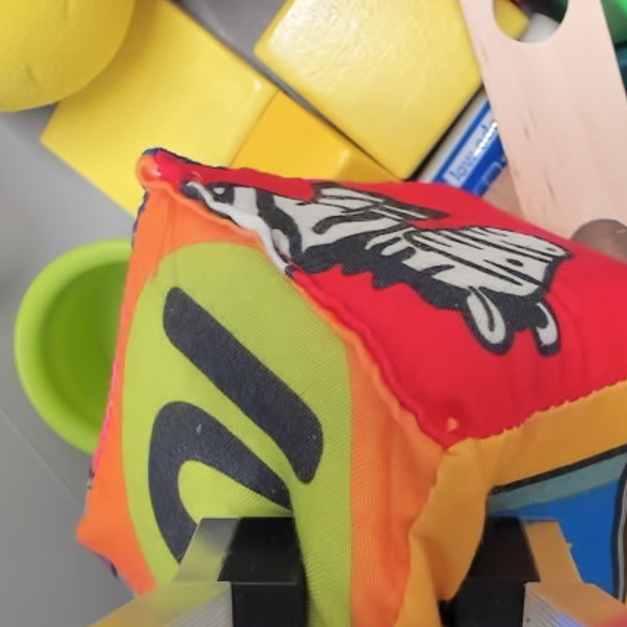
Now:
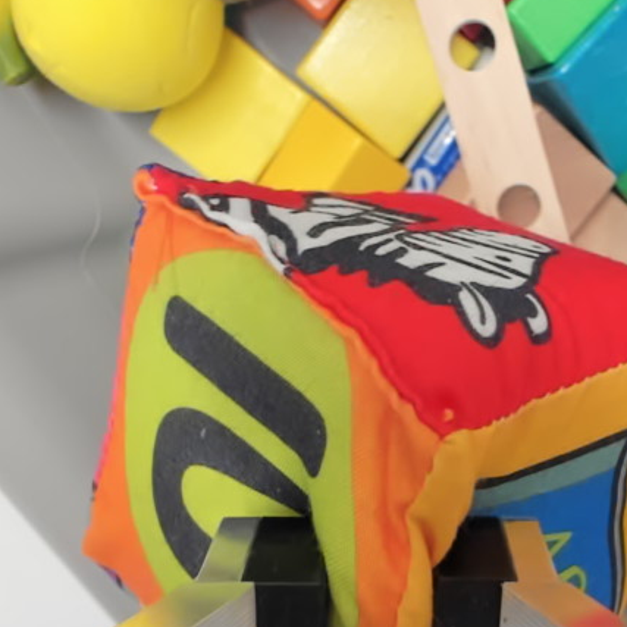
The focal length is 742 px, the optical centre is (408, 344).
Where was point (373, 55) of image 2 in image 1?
[370, 24]
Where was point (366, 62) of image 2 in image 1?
[359, 35]
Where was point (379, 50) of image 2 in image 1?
[379, 17]
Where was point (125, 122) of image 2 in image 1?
[8, 126]
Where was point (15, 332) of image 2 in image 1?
out of view
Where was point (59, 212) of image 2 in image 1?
out of view
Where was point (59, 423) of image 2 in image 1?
out of view
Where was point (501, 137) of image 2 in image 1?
[569, 149]
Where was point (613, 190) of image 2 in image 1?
out of view
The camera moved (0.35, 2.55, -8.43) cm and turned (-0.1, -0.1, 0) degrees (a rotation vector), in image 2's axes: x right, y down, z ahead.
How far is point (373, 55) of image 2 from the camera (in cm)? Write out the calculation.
In image 1: (370, 24)
Lens distortion: small
Corrected for the turn = (370, 24) rotated by (0.1, 0.1, 0) degrees = (371, 22)
Parallax in y = 22 − 55 = -33 px
Pixels from centre = 22 − 344 = -322 px
Depth = (focal length × move down − pixels from centre × move ahead) ÷ parallax = (742 × 2.55 − (-322) × (-8.43)) ÷ (-33) = (1892.1 − 2714.46) ÷ (-33) = -822.36 ÷ (-33) = 24.9 cm
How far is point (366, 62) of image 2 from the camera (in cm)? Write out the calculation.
In image 1: (359, 35)
Lens distortion: small
Corrected for the turn = (359, 35) rotated by (0.1, 0.1, 0) degrees = (360, 34)
Parallax in y = 34 − 62 = -28 px
Pixels from centre = 34 − 344 = -310 px
Depth = (focal length × move down − pixels from centre × move ahead) ÷ parallax = (742 × 2.55 − (-310) × (-8.43)) ÷ (-28) = (1892.1 − 2613.3) ÷ (-28) = -721.2 ÷ (-28) = 25.8 cm
